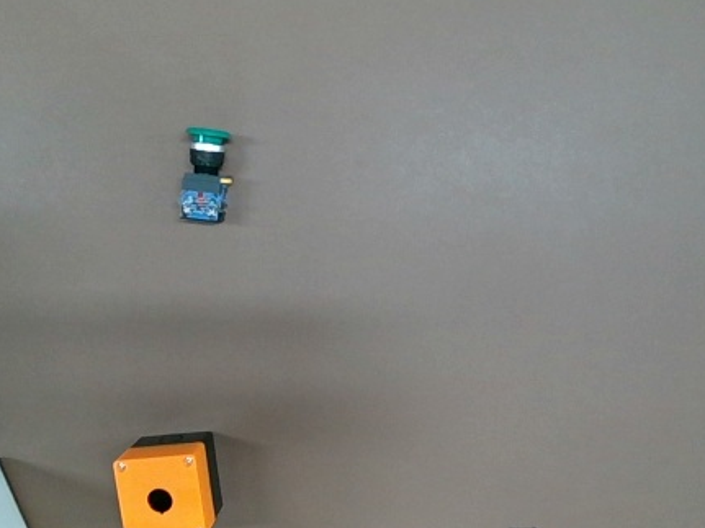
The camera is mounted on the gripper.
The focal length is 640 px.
| the surface at 442,429 camera range (m) | 0.582 |
| the surface at 624,30 camera range (m) | 0.550 |
| the surface at 673,51 camera range (m) | 0.550 |
| the surface at 547,525 camera range (m) | 0.585 |
| the surface at 316,304 camera range (m) | 0.578 |
| the surface at 18,340 camera range (m) | 0.590 |
| the surface at 229,448 z-depth (m) | 0.591 |
| line length the surface at 18,340 to the surface at 624,30 (m) | 0.610 |
